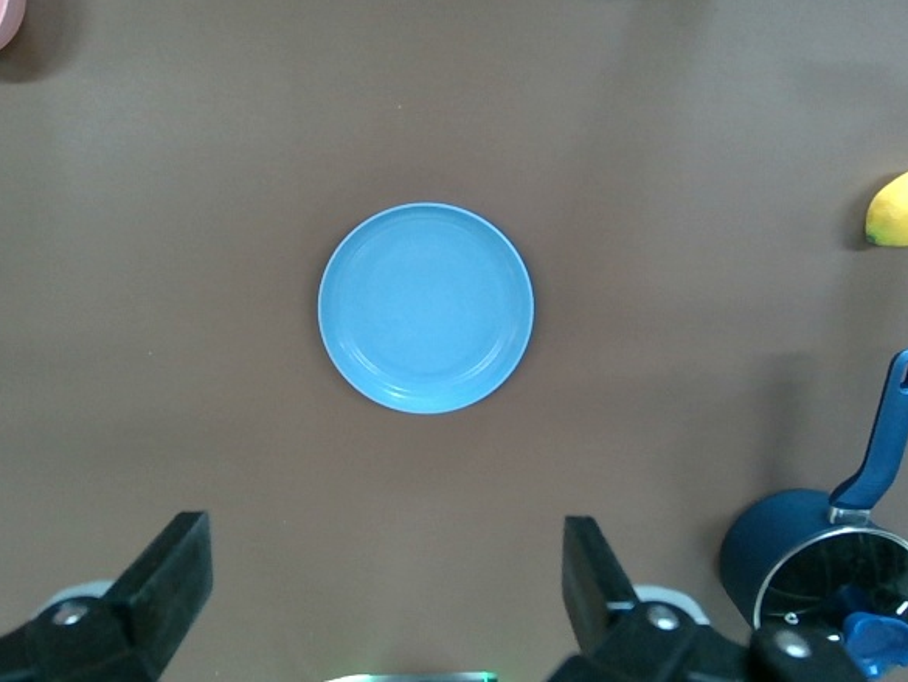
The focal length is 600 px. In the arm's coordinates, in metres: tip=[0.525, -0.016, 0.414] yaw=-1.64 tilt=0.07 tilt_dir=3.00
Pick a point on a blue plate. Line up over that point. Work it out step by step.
Blue plate: pixel (426, 305)
Going straight down, the gripper lands at: (418, 292)
Error right in the picture: about 0.006 m
Error up in the picture: about -0.012 m
Picture right, in the arm's axes = (cos(yaw), sin(yaw)) = (cos(-1.64), sin(-1.64)) = (-0.069, -0.998)
Picture up, in the arm's axes = (-sin(yaw), cos(yaw)) = (0.998, -0.069)
Move = error right * picture right + error up * picture up = 0.006 * (-0.069, -0.998) + (-0.012) * (0.998, -0.069) = (-0.012, -0.005) m
Goal = tip + move = (0.525, -0.016) + (-0.012, -0.005) = (0.513, -0.021) m
Length of the move = sqrt((-0.012)^2 + (-0.005)^2) = 0.013 m
Lined up to begin with (within 0.02 m)? 0.013 < 0.02, so yes
